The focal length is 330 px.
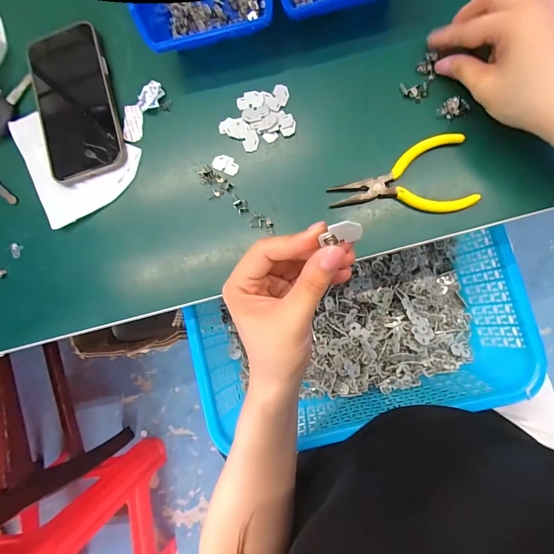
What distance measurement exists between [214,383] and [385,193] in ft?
0.88

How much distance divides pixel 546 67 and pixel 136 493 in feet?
3.72

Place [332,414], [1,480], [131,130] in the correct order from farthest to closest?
[1,480]
[332,414]
[131,130]

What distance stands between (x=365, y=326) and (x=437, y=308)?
0.09 meters

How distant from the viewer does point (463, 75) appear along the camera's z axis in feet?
0.90

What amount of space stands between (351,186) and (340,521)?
260 mm

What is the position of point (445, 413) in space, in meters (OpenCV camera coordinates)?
(0.161, 0.131, 0.320)

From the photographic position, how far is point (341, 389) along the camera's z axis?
0.42 m

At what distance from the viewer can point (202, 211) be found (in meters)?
0.32

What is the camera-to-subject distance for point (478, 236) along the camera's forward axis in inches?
14.92

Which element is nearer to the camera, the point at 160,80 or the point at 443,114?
the point at 443,114

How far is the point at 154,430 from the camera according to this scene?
103.7 centimetres

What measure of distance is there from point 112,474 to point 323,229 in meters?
1.00

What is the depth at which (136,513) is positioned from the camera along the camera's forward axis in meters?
0.89

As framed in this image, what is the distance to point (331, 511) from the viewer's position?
232mm

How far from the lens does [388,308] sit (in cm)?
40.8

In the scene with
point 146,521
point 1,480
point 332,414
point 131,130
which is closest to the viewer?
point 131,130

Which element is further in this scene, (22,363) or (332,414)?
(22,363)

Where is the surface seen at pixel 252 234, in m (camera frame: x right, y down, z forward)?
(-0.023, -0.040, 0.313)

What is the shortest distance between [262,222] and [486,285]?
0.887 feet

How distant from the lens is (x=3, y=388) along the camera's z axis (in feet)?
2.20

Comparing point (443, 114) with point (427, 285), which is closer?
point (443, 114)

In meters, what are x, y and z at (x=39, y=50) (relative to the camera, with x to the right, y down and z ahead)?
(-0.241, -0.230, 0.339)
